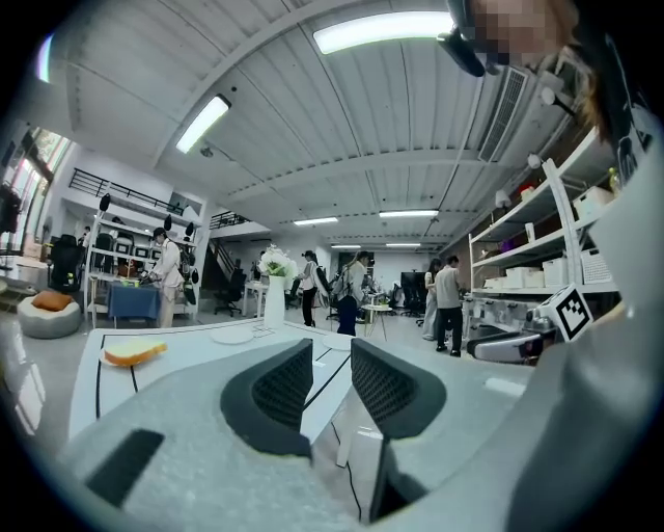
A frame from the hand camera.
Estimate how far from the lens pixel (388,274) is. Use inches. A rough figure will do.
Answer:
about 200in
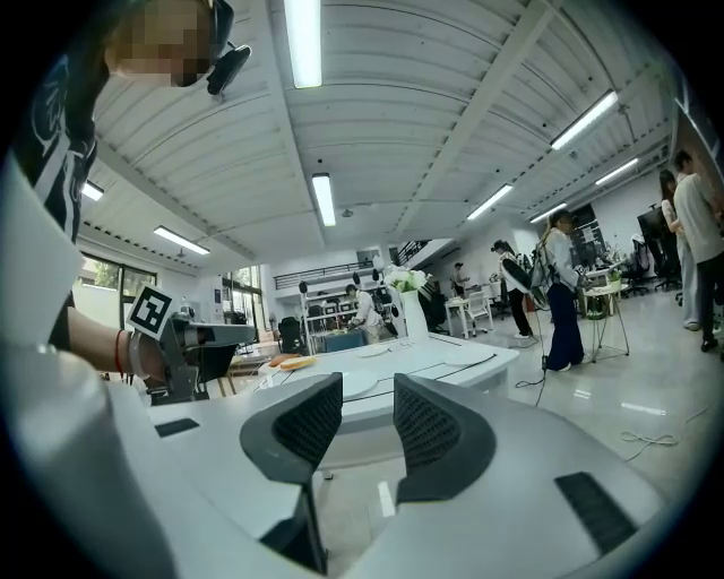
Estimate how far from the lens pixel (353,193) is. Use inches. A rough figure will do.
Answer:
about 106in
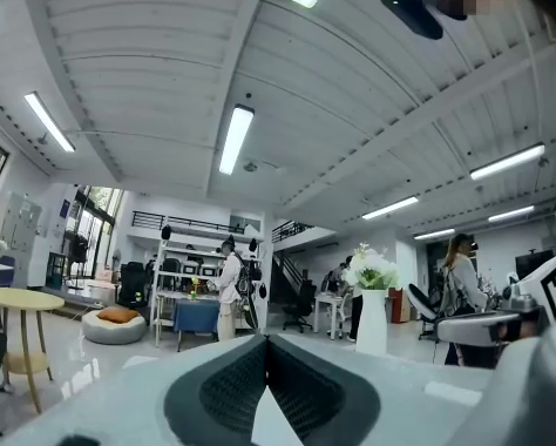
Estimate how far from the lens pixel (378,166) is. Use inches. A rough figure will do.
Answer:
about 108in
